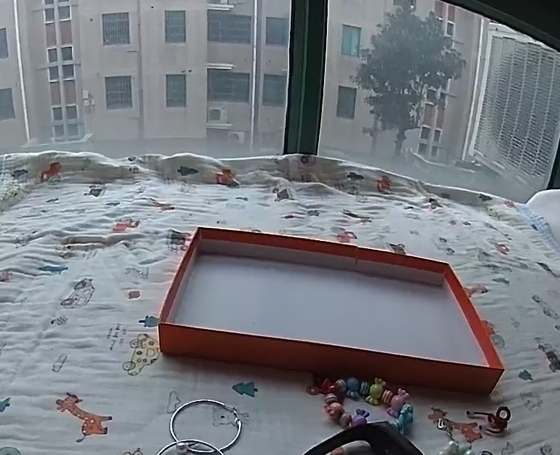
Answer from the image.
**Question:** What's the distance to the surface at <502, 311> from the camera position?
a) 28.7cm
b) 16.5cm
c) 87.3cm
d) 50.0cm
**Answer:** d

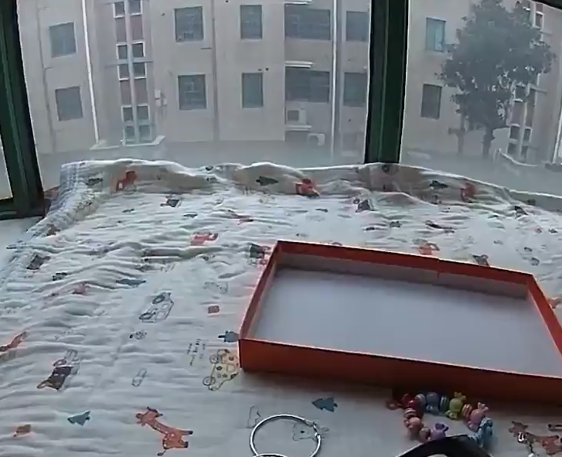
**Question:** What's the distance to the surface at <432, 120> from the camera position?
a) 204.4cm
b) 125.6cm
c) 77.2cm
d) 332.6cm
**Answer:** c

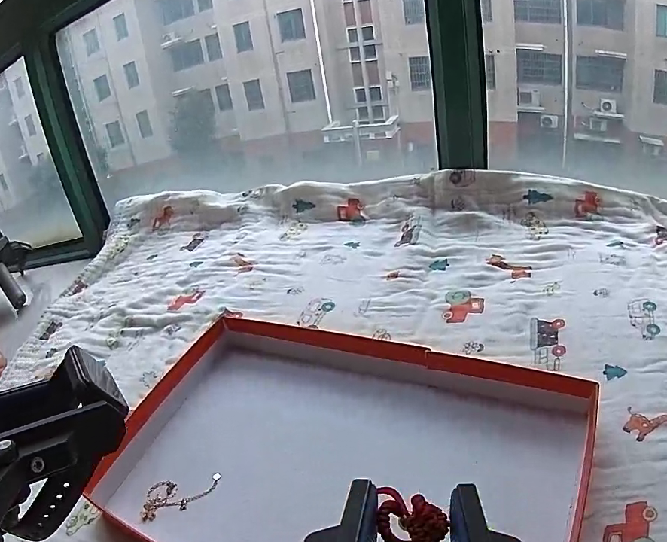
**Question:** What's the distance to the surface at <246, 119> from the camera position?
a) 60.3cm
b) 104.3cm
**Answer:** a

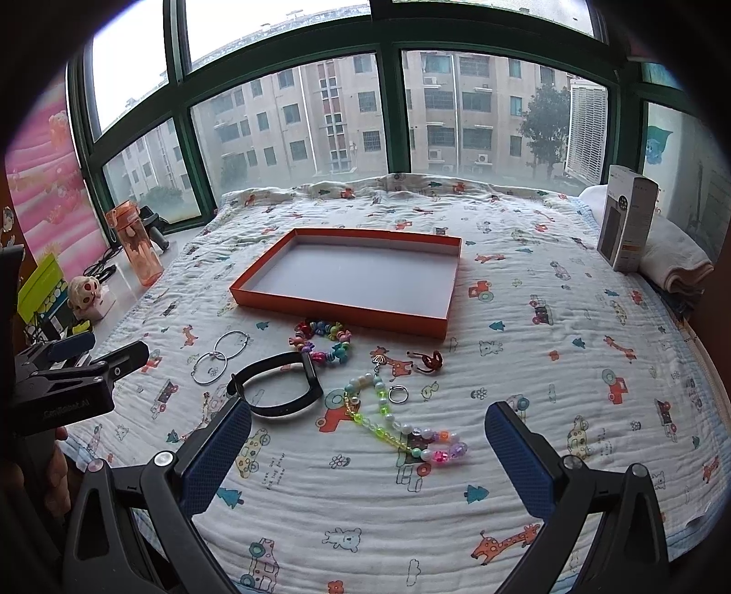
**Question:** What's the distance to the surface at <284, 271> from the camera position?
a) 81.2cm
b) 44.0cm
**Answer:** b

